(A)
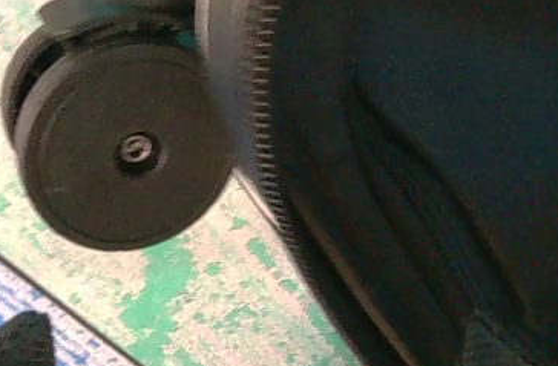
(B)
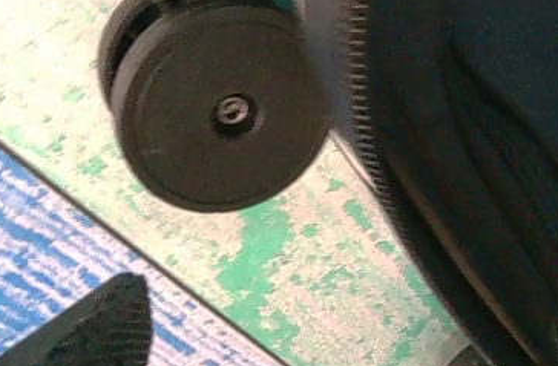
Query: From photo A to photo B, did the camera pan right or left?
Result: left
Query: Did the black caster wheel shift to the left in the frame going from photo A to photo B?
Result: no
